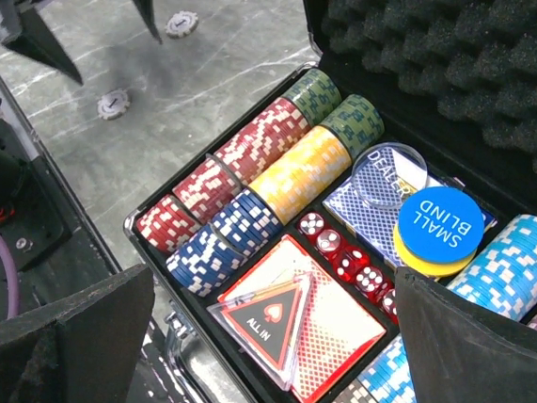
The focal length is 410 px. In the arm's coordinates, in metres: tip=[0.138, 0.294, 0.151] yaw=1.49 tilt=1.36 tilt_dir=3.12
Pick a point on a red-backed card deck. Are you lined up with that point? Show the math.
Red-backed card deck: at (342, 330)
Where the gripper would land if lowered straight down: (326, 338)
Error right in the picture ≈ 0.010 m
Error up in the picture ≈ 0.005 m
Picture right, in the arm's axes = (cos(yaw), sin(yaw)) = (cos(1.49), sin(1.49)) = (0.081, 0.997)
Picture up, in the arm's axes = (-sin(yaw), cos(yaw)) = (-0.997, 0.081)
Move = error right × picture right + error up × picture up = 0.010 × (0.081, 0.997) + 0.005 × (-0.997, 0.081) = (-0.004, 0.010) m
New position = tip + move = (0.138, 0.294) + (-0.004, 0.010) = (0.134, 0.304) m
Distance to move = √((-0.004)² + 0.010²) = 0.011 m
Lined up (within 0.02 m)? 0.011 < 0.02, so yes
